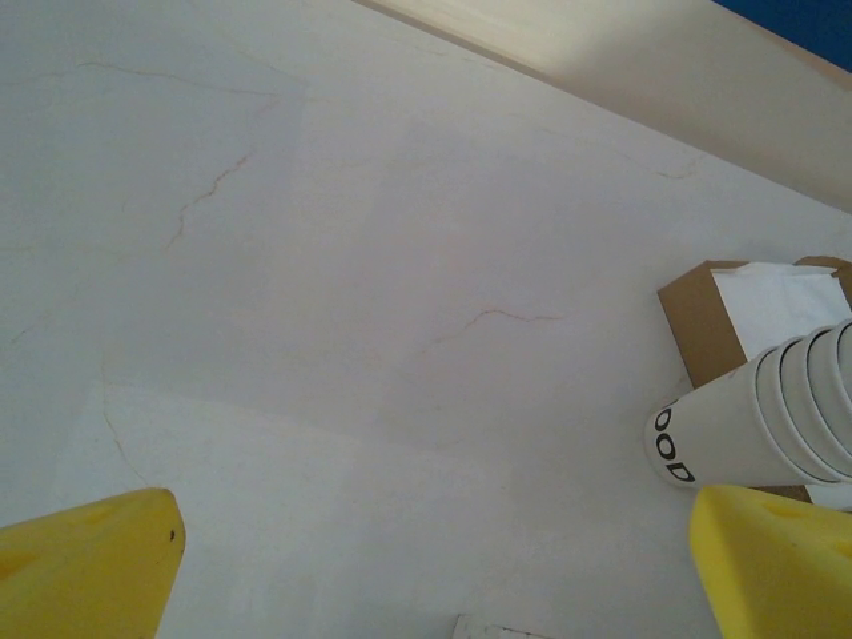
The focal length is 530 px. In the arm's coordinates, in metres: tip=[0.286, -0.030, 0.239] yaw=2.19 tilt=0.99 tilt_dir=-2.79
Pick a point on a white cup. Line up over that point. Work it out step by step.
White cup: at (708, 438)
Spot straight below the gripper: (279, 567)
Error right in the image: about 0.259 m
Error up in the image: about 0.077 m
Image right, in the arm's axes = (cos(yaw), sin(yaw)) = (cos(2.19), sin(2.19)) = (-0.580, 0.814)
Image up, in the arm's axes = (-sin(yaw), cos(yaw)) = (-0.814, -0.580)
Move = error right * image right + error up * image up = 0.259 * (-0.580, 0.814) + 0.077 * (-0.814, -0.580) = (-0.213, 0.166) m
Target = tip + move = (0.286, -0.030) + (-0.213, 0.166) = (0.073, 0.136) m
Distance to move = sqrt((-0.213)^2 + 0.166^2) = 0.270 m
Lined up to begin with (within 0.02 m)? 0.270 >= 0.02, so no
